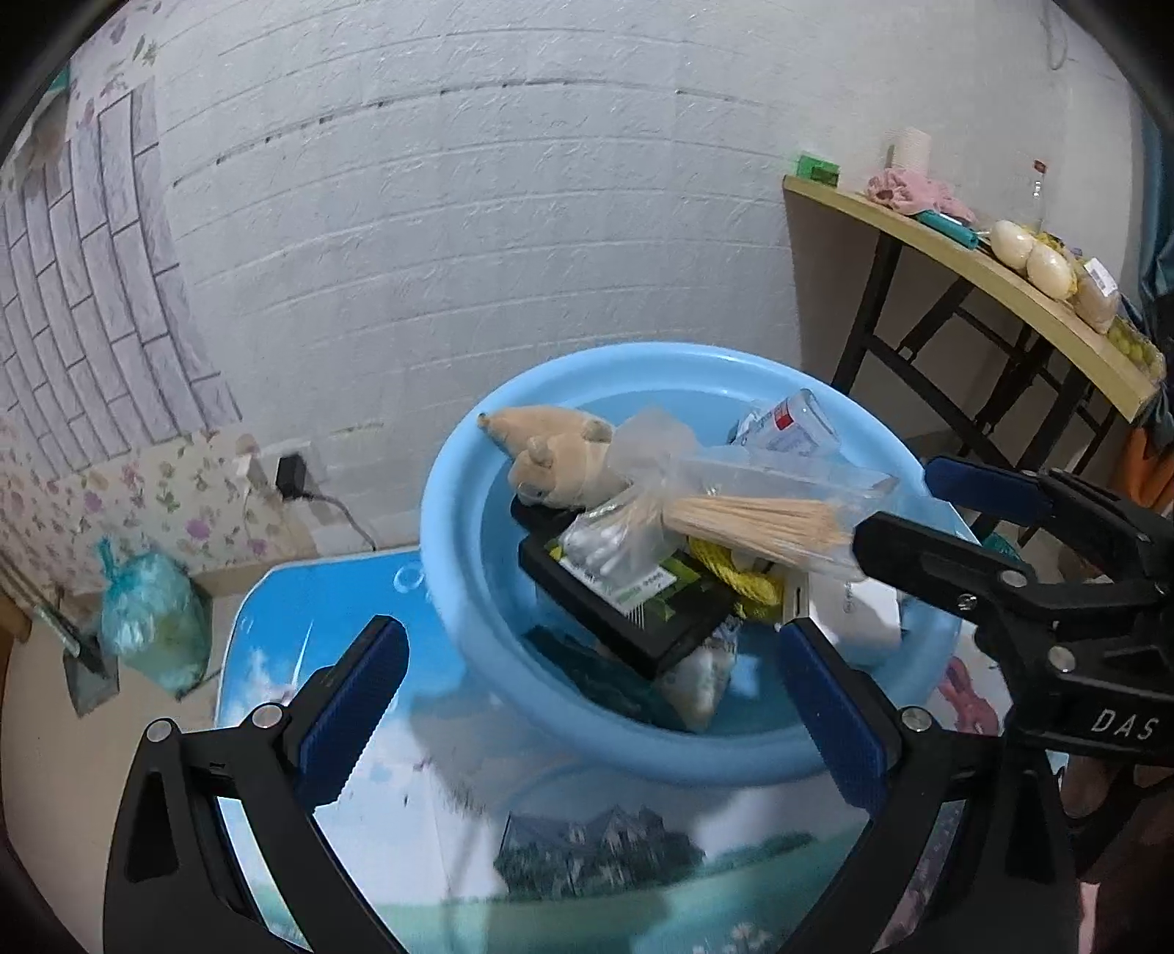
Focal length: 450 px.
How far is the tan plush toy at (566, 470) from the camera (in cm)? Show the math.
True size ≈ 3.5 cm
Opposite edges: (565, 433), (568, 508)
Size in pixels = sqrt((568 - 565)^2 + (508 - 433)^2) = 75 px
Depth = focal length * true size / size in pixels = 450 * 3.5 / 75 = 21.0 cm
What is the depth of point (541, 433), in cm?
20.3
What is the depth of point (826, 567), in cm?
14.2
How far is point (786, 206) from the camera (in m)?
0.560
